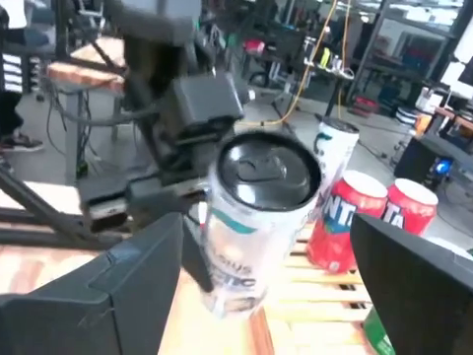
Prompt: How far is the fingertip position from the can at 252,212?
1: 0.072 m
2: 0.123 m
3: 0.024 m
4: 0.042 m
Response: 4

